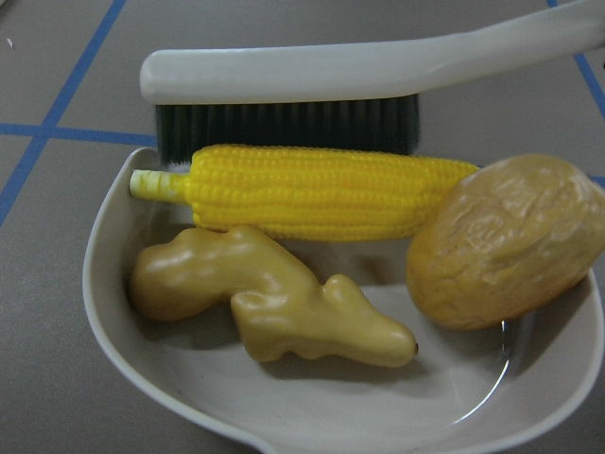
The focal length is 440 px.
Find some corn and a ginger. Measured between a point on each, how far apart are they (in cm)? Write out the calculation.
Corn: at (297, 193), depth ≈ 20.3 cm
Ginger: at (285, 312), depth ≈ 18.7 cm
Gap across the image ≈ 5.2 cm
Depth gap = 20.3 − 18.7 = 1.6 cm
Distance = √(gap across the image² + depth gap²) = √(5.2² + 1.6²) = 5.4 cm
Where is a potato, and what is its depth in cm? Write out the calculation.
Position in the image: (515, 235)
Edges: (464, 179), (546, 303)
Size in pixels = √((546 − 464)² + (303 − 179)²) = 149 px
Physical size ≈ 6.2 cm
Distance from the camera = focal length × physical size / size in pixels = 440 × 6.2 / 149 = 18.3 cm
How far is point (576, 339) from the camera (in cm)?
18.5
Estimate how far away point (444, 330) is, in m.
0.224
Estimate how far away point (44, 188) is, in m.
0.262
